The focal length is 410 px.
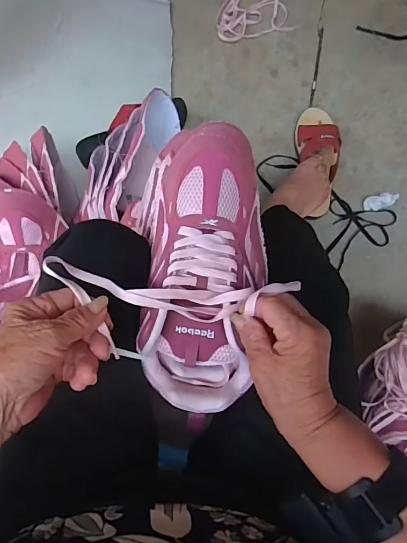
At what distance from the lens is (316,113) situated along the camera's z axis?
81.8cm

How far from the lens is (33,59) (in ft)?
2.608

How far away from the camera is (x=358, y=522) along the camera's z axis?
272mm

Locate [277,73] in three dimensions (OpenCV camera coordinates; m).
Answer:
(0.157, -0.417, 0.856)

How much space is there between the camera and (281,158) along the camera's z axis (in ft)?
2.726

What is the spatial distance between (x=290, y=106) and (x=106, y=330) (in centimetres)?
70.8

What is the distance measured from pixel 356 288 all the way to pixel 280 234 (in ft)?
0.983

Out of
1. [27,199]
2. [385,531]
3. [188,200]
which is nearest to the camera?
[385,531]

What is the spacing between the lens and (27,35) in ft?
2.511

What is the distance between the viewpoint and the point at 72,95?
0.833 m

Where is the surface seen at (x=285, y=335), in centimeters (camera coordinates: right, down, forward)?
(6.2, 4.8, 30.4)

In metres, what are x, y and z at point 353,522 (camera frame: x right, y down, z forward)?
(0.102, 0.171, 0.276)

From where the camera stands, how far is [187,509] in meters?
0.303

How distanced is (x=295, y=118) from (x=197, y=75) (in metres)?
0.223

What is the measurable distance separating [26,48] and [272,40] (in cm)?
49.7

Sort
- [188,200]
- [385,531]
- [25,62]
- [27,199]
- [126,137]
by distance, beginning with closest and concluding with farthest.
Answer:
[385,531]
[188,200]
[27,199]
[126,137]
[25,62]

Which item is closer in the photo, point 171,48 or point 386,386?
point 386,386

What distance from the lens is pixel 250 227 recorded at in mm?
398

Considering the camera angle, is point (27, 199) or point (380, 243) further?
point (380, 243)

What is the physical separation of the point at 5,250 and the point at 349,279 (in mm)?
617

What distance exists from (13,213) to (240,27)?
0.618 meters

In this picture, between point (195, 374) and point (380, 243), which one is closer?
point (195, 374)

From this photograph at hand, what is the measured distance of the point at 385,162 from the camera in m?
0.840
